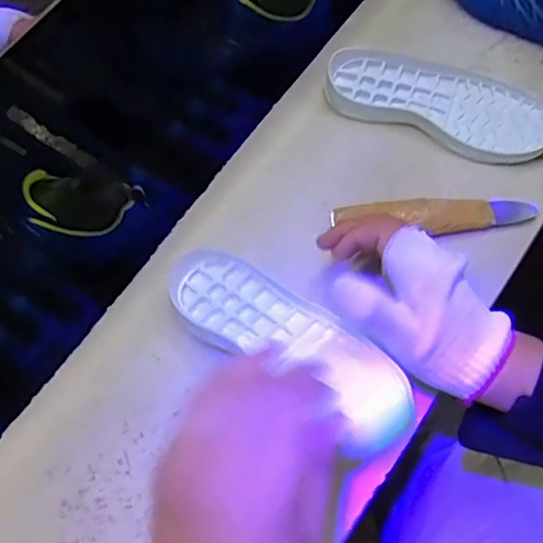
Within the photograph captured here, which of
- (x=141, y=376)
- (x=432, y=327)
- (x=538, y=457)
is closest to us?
(x=432, y=327)

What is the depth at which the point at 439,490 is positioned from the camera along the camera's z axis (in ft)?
1.777

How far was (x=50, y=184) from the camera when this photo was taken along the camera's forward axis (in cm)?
50.9

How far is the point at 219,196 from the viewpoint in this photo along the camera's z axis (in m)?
0.519

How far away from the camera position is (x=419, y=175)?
518mm

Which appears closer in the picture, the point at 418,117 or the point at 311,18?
the point at 418,117

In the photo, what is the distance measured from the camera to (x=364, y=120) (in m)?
0.530

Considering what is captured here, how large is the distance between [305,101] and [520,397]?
0.330 metres

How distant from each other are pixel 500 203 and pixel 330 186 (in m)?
0.144

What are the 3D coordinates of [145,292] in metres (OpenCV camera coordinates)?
(-0.105, 0.018, 0.481)

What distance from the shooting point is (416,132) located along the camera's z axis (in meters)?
0.520

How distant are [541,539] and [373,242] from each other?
316 mm

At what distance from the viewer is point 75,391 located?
0.456 meters

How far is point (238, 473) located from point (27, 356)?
32.1cm

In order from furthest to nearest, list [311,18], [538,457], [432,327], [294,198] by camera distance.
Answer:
[311,18] → [294,198] → [538,457] → [432,327]

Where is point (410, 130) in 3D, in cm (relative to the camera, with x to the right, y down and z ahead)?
(12.5, -12.6, 52.1)

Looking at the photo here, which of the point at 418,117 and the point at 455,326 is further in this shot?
the point at 418,117

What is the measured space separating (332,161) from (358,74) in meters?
0.090

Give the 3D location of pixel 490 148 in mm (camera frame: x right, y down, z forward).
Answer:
(192, -107, 504)

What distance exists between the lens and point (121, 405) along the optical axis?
0.447m

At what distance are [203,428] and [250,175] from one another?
287 mm

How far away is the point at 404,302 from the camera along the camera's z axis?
0.377 m

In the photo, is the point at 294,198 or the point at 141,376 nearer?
the point at 141,376
